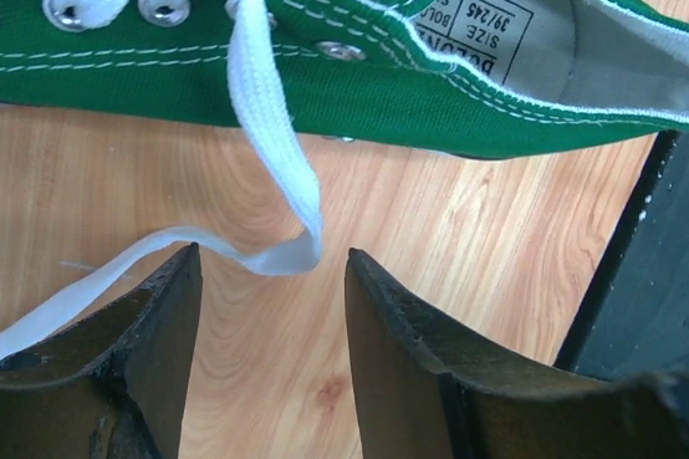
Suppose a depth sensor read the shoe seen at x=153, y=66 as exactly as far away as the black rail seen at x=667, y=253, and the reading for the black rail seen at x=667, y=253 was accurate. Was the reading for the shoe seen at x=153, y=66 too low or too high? too high
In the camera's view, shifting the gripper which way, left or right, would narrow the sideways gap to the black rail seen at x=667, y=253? right
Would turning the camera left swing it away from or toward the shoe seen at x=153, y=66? toward
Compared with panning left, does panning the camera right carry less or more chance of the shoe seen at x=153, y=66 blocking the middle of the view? less
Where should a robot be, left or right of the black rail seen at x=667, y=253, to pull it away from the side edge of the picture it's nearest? left
